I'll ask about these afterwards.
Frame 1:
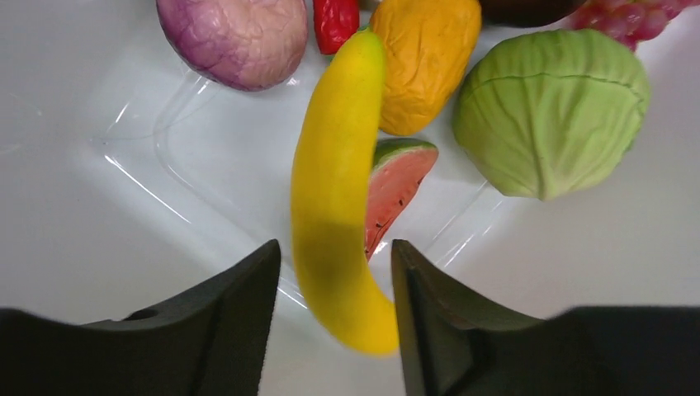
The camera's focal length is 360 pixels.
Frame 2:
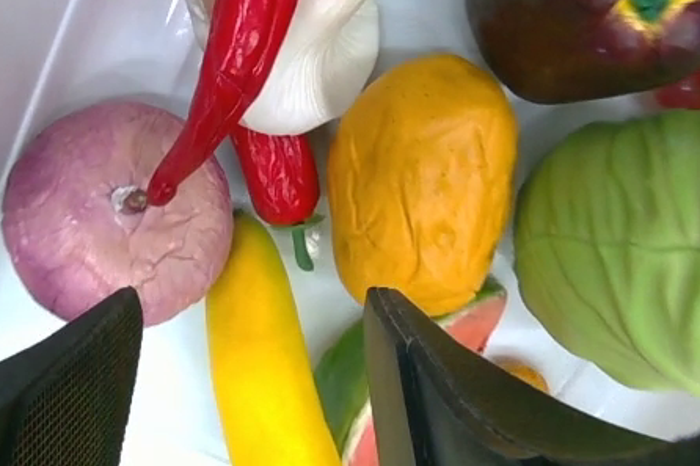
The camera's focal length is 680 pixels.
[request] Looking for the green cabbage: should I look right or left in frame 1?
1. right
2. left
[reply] 1. right
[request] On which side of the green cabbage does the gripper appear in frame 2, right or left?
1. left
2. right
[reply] 1. left
